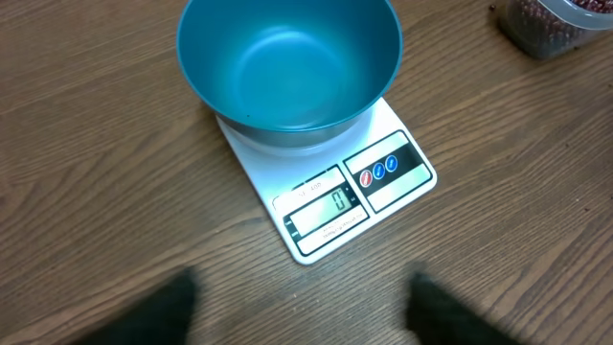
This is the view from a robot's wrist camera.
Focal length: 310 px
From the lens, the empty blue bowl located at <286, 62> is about 29.3 cm away.
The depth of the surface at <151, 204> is 28.2 cm.
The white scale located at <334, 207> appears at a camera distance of 27.0 cm.
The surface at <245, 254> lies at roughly 27.0 cm from the camera.
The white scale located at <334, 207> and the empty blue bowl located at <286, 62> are 14.2 cm apart.
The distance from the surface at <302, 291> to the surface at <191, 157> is 16.2 cm.
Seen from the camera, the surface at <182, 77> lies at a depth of 33.4 cm.
